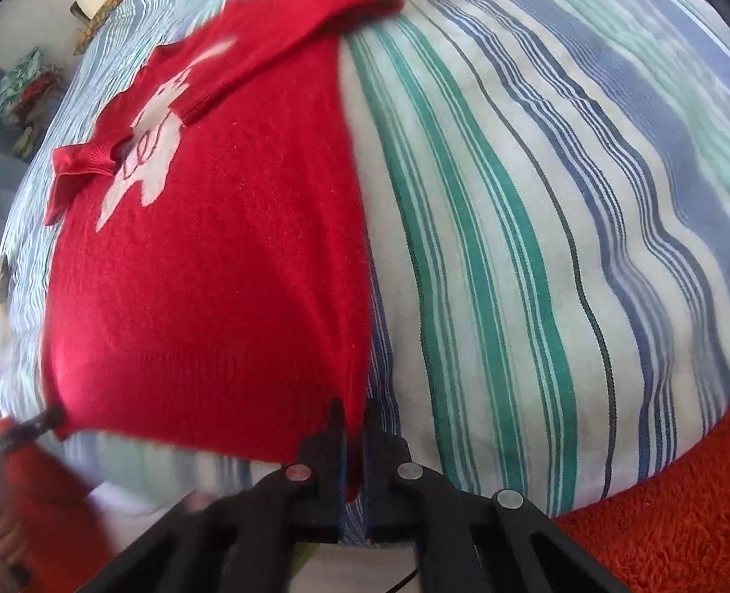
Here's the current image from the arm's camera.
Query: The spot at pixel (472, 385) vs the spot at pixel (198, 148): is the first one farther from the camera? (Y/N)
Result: N
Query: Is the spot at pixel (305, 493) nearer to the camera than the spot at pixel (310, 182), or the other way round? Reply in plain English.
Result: Going with the spot at pixel (305, 493).
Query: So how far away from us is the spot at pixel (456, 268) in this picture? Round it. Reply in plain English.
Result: 12 centimetres or so.
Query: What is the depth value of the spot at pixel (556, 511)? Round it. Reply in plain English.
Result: It's 8 centimetres away.
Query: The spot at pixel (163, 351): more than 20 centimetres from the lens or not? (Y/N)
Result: N
